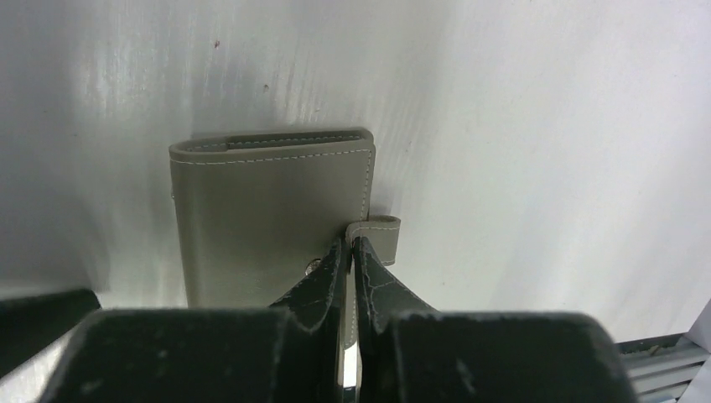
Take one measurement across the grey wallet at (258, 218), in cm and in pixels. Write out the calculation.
Actual size ≈ 7.4 cm
Edges: (179, 229), (369, 205)
Size in pixels = √((369 - 179)² + (229 - 205)²) = 192 px
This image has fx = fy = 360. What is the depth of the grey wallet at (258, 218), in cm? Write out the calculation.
Depth = focal length × actual size / size in pixels = 360 × 7.4 / 192 = 13.9 cm
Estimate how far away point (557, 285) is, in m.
0.250
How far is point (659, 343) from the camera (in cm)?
37.0
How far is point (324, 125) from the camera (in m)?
0.143
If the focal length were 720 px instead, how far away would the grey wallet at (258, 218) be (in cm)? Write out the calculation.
Depth = focal length × actual size / size in pixels = 720 × 7.4 / 192 = 27.8 cm
